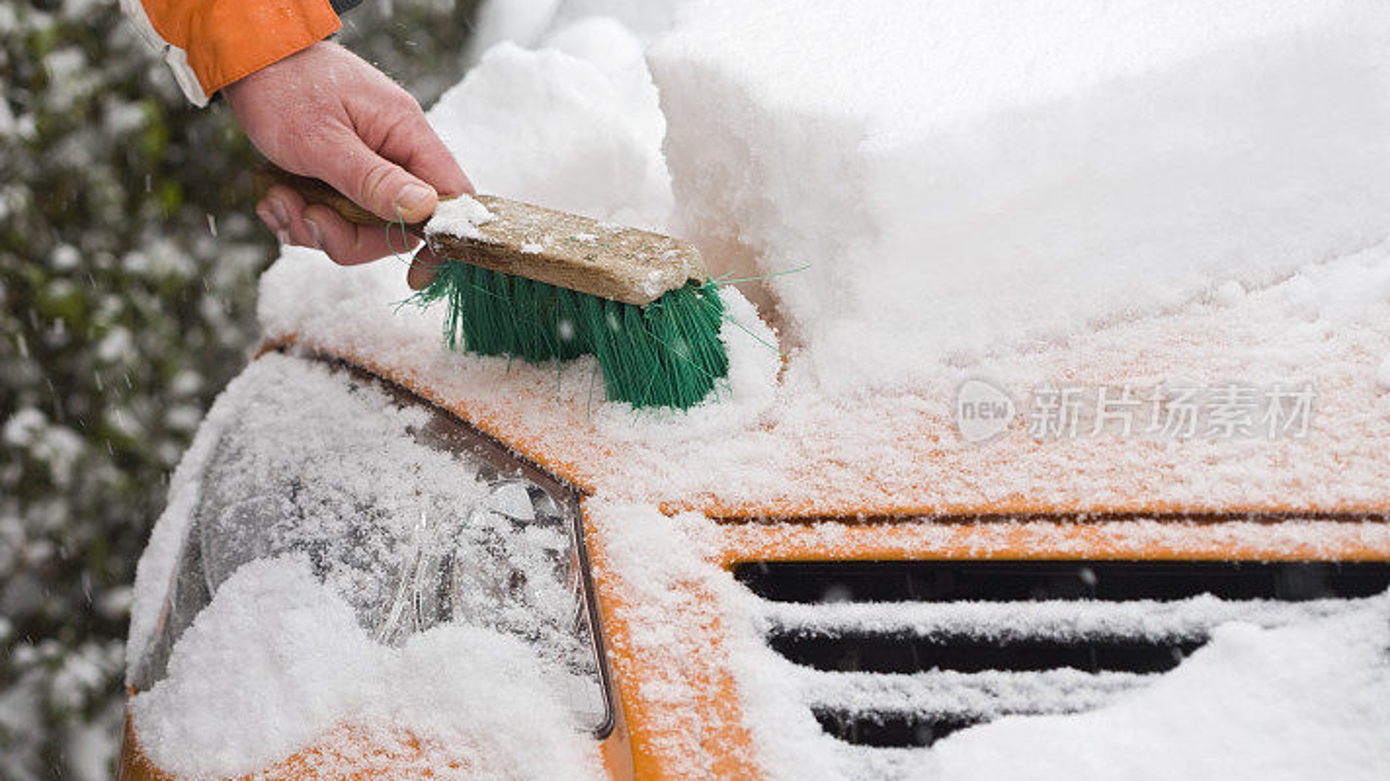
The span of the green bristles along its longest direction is 0.155m.
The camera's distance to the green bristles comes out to 0.813m.
